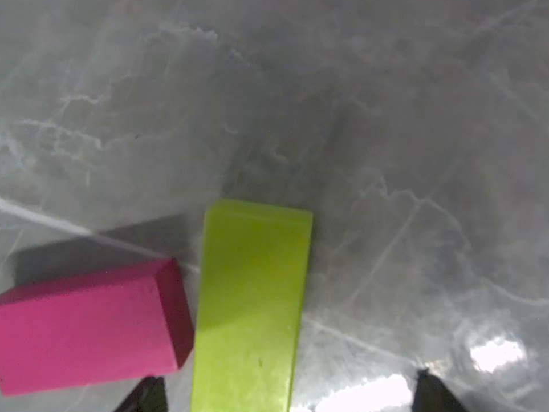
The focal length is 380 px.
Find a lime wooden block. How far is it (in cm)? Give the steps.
Pixel: (255, 253)
Endpoints: (198, 310), (300, 321)
Size in the image = √((300 - 198)² + (321 - 310)²) = 103 px
True size ≈ 3.0 cm
Depth = focal length × true size / size in the image = 380 × 3.0 / 103 = 11.1 cm
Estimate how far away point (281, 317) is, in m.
0.11
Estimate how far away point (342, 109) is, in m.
0.11
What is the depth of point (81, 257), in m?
0.13
